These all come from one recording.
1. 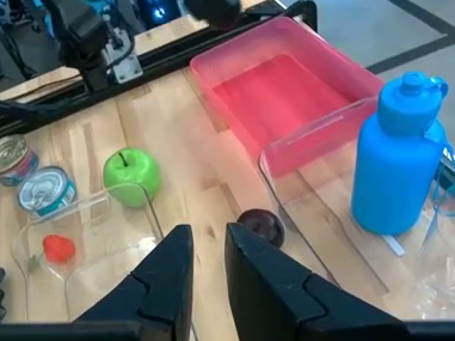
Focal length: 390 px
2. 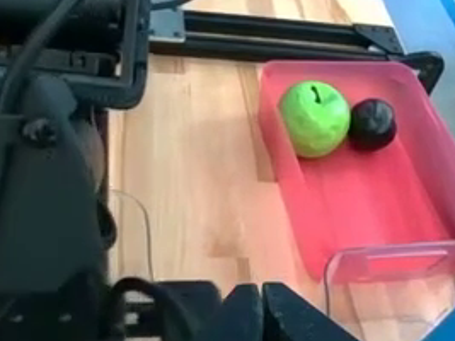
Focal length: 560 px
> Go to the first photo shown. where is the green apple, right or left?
Left
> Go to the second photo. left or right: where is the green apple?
Right
